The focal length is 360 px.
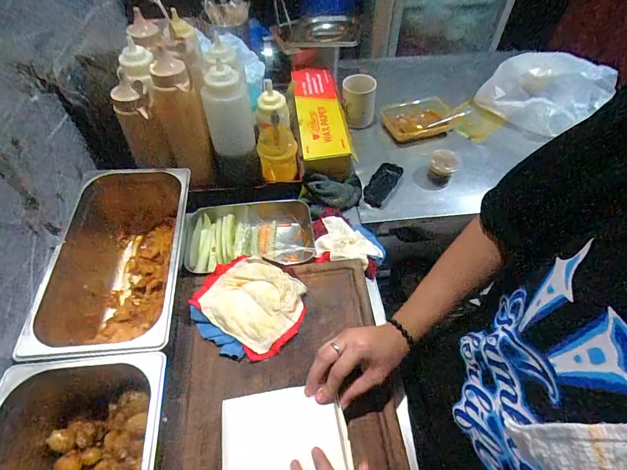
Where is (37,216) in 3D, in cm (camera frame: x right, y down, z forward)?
(-36.6, -2.5, 48.0)

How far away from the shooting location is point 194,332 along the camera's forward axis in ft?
1.80

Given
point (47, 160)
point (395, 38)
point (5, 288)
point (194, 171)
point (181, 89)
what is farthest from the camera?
point (395, 38)

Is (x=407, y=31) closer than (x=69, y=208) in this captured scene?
No

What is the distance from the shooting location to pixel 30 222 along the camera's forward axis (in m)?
0.47

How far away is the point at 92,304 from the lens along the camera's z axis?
1.861ft

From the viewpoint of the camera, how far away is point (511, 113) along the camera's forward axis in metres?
0.89

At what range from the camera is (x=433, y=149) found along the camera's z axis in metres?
0.86

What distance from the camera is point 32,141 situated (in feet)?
1.60

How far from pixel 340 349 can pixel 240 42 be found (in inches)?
29.43

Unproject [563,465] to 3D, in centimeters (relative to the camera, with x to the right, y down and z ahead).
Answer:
(12.9, 11.9, 18.7)

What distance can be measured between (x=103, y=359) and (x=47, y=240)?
197 millimetres

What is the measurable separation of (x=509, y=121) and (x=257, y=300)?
2.493 ft

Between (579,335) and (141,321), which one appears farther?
(141,321)

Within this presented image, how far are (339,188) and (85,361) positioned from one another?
0.51 meters

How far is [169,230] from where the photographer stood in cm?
69.3

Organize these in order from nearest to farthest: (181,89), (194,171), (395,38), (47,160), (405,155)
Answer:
(47,160)
(181,89)
(194,171)
(405,155)
(395,38)

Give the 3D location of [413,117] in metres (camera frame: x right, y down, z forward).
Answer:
(0.251, -0.295, 0.908)

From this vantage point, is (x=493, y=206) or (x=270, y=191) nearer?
(x=493, y=206)

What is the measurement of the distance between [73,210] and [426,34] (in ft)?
6.27

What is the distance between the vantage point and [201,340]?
1.779 ft

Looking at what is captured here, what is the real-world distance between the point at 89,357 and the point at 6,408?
0.11 meters

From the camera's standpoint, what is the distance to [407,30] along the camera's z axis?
6.061 ft
